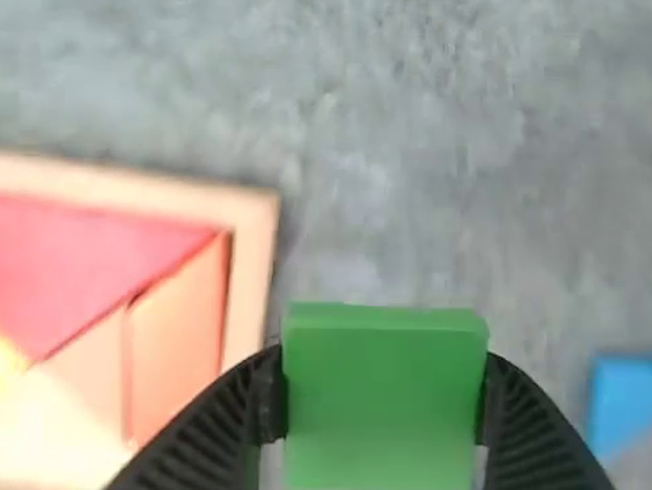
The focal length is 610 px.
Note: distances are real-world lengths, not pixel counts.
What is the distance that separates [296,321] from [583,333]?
0.296 feet

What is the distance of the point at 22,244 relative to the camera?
16.2 cm

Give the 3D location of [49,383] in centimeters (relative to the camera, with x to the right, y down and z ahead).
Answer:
(-7.8, 3.9, 17.9)

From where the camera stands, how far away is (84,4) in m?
0.143

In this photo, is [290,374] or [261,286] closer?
[290,374]

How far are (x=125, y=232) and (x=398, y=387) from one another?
0.083 meters

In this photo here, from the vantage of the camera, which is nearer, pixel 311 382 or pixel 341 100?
pixel 311 382

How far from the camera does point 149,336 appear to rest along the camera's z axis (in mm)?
167

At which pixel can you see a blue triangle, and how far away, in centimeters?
(643,387), 16.2 centimeters

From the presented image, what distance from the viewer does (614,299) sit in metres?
0.158

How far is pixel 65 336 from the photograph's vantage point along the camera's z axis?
169mm

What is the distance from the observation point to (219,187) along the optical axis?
0.155 metres

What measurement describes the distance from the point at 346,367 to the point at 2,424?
0.124m

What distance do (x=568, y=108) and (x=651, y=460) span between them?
0.111 metres

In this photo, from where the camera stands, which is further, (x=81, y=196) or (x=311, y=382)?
(x=81, y=196)

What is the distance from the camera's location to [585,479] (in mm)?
86

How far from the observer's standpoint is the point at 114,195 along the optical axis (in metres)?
0.155

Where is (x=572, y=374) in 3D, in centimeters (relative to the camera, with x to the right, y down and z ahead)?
(7.0, 3.6, 16.6)
